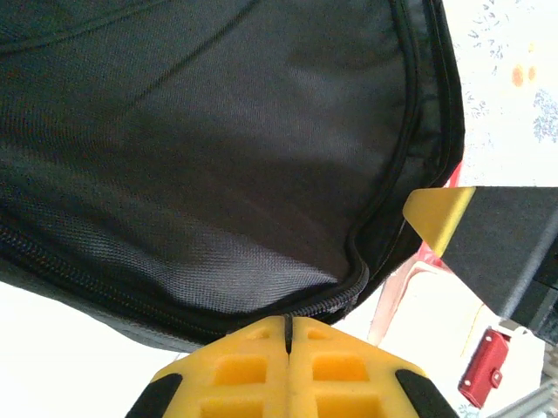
Operator: Find the distance between the surface at (x=376, y=202) and the surface at (x=520, y=405). A rough figure will do. Don't use digits.
Robot: six hundred twenty-nine millimetres
Operator: As seen in the photo, which lies farther from the camera: the surface at (x=191, y=361) or the surface at (x=254, y=32)?
Robot: the surface at (x=254, y=32)
Operator: How far into the scene is the surface at (x=376, y=202), counting from the camera? A rough figure will do. Don't use digits.
Robot: two hundred twenty-nine millimetres
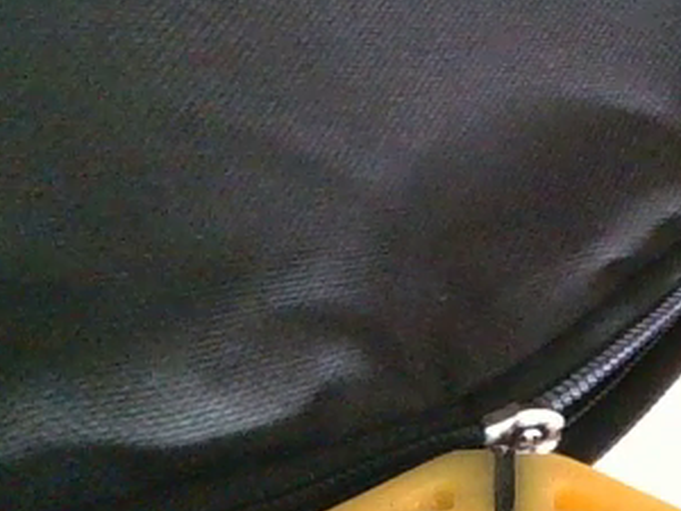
Operator: Find the distance between the surface at (x=112, y=116) and the surface at (x=78, y=380). A rough figure will do. Don't use digits.
Robot: thirty-eight millimetres
Operator: As seen in the photo, which lies farther from the camera: the surface at (x=625, y=76) or the surface at (x=78, y=380)?
Robot: the surface at (x=625, y=76)
Operator: How far into the scene is the surface at (x=450, y=73), counting from the camera? A rough figure will do. Don't use digits.
Robot: one hundred sixty-two millimetres
